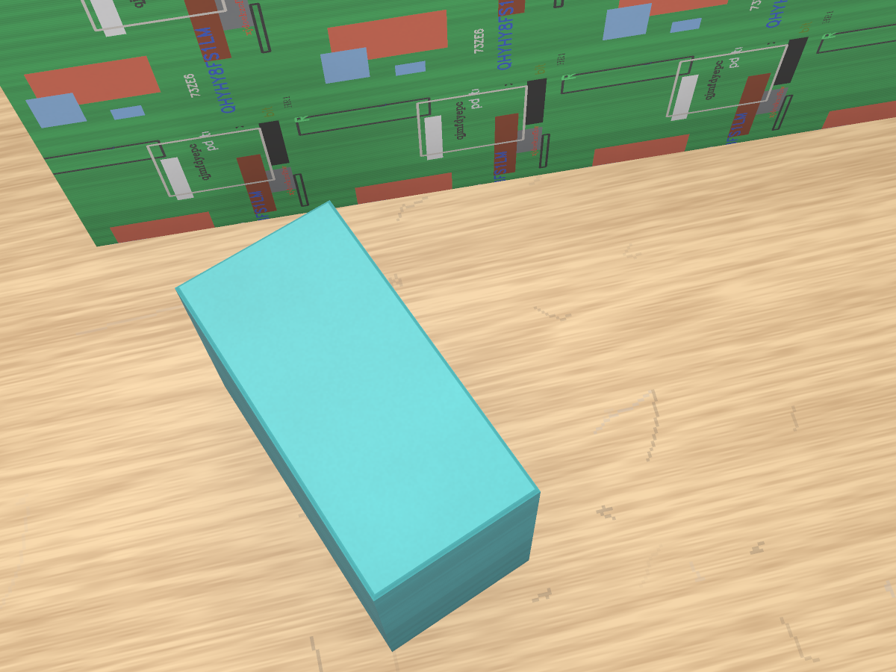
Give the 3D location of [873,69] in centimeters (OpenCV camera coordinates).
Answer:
(10.4, -6.5, 28.9)

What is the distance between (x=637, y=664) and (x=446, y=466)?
72 mm

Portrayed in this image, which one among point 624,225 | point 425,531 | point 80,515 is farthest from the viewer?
point 624,225

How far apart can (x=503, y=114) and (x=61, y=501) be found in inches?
5.37

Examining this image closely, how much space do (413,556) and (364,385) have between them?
34 millimetres

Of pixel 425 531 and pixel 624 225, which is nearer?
pixel 425 531

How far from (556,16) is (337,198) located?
0.257 ft

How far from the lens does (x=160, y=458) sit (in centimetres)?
27.7

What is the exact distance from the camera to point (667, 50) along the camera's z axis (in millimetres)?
267

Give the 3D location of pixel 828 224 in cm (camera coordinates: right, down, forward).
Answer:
(9.6, -2.8, 29.9)

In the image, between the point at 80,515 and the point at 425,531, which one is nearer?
the point at 425,531

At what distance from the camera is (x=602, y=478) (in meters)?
0.273

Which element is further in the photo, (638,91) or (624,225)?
(624,225)

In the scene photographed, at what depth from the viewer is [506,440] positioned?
277 mm

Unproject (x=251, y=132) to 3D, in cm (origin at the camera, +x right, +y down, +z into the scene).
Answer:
(-4.5, -4.6, 26.8)

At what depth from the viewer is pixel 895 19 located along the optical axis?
0.272 metres

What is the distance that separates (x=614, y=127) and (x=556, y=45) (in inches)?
1.55

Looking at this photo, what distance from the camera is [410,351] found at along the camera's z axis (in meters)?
0.228

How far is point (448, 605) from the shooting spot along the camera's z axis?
0.826 feet

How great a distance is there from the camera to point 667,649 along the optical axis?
0.256 metres

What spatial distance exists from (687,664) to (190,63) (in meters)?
0.164

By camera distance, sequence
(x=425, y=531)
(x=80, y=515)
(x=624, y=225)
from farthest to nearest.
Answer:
(x=624, y=225), (x=80, y=515), (x=425, y=531)

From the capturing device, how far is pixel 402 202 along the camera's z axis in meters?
0.304
